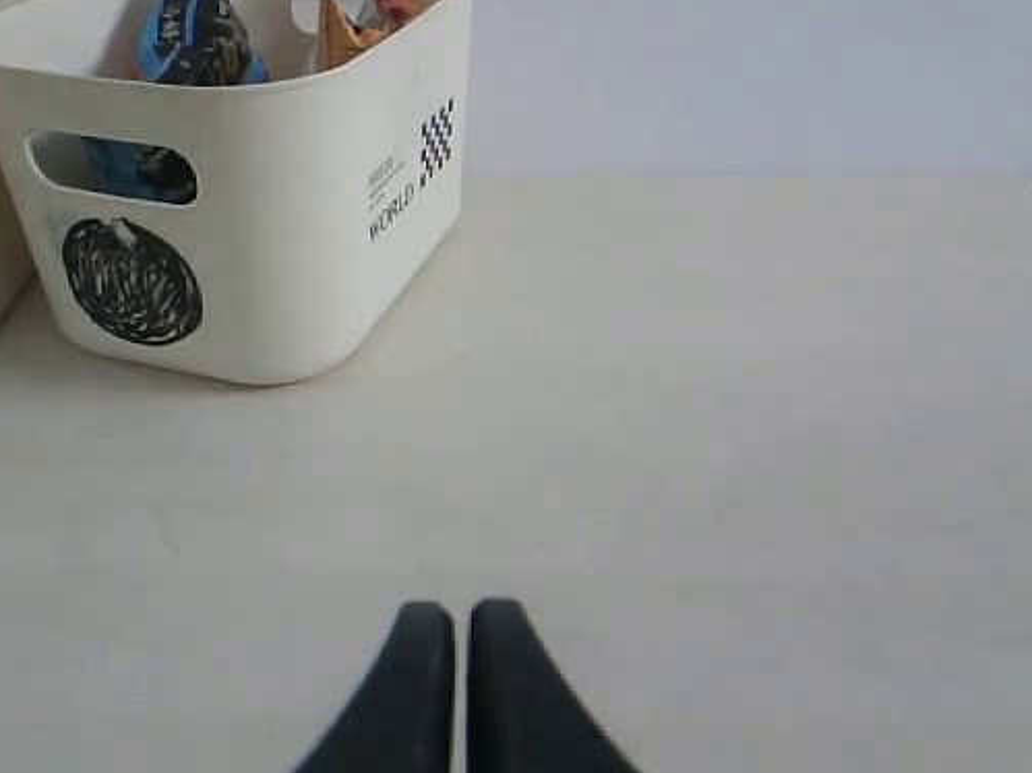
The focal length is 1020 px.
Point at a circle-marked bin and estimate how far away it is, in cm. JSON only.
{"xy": [259, 282], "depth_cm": 42.8}
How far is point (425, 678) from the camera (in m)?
0.095
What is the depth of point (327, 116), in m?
0.398
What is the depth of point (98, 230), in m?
0.431
